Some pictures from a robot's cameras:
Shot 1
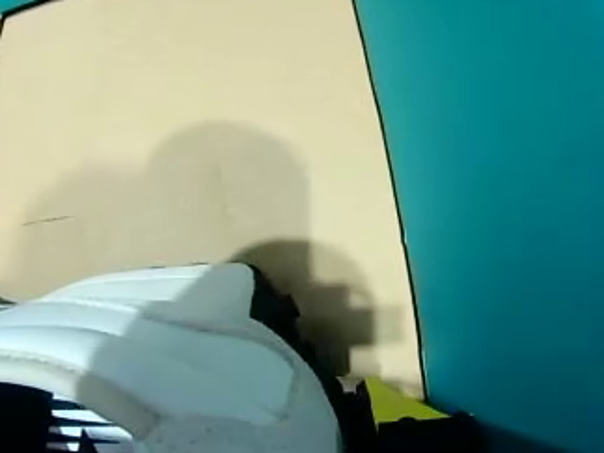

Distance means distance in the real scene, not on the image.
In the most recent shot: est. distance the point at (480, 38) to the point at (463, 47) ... 1.0 cm
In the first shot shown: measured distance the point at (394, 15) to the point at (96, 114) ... 14.3 cm
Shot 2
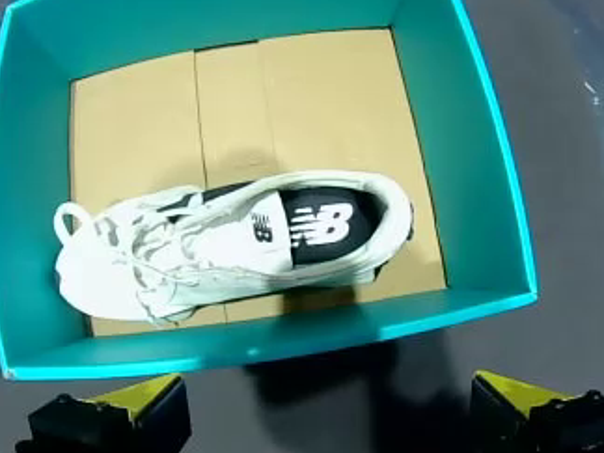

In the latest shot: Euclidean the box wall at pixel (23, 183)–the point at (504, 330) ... 47.1 cm
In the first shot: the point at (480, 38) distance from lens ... 9.6 cm
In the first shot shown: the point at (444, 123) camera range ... 12.6 cm
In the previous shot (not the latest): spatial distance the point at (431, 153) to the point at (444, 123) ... 1.6 cm
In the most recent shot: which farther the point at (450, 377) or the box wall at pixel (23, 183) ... the point at (450, 377)
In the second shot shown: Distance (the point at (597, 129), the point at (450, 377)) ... 37.4 cm
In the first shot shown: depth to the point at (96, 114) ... 16.7 cm
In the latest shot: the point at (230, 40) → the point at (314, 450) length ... 41.4 cm
